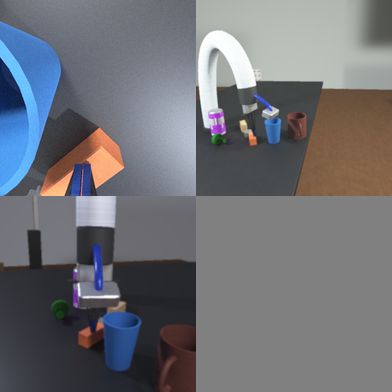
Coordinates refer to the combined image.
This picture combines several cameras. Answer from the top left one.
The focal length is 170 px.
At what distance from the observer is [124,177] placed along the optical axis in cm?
17.6

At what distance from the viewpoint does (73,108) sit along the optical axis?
5.95 inches

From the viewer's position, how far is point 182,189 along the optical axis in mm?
182

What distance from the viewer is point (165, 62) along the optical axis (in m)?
0.141

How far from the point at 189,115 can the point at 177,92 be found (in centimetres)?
2.5

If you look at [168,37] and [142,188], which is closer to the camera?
[168,37]

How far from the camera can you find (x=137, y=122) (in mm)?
157

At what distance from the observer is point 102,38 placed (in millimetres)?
134

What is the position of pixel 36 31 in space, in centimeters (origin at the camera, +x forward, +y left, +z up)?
(13.1, 4.7, 5.1)

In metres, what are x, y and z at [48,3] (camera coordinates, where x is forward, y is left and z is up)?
(0.125, 0.036, 0.069)

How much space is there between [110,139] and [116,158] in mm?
24

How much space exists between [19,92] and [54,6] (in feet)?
0.235

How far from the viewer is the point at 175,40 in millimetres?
136

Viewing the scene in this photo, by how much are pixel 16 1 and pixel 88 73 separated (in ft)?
0.241

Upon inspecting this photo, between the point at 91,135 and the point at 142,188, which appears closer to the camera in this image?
the point at 91,135

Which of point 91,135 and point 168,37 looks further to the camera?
point 91,135

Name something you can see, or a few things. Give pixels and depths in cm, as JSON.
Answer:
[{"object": "block", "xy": [85, 153], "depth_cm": 13.8}, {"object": "cup", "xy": [1, 102], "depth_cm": 12.0}]

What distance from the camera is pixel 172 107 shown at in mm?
153
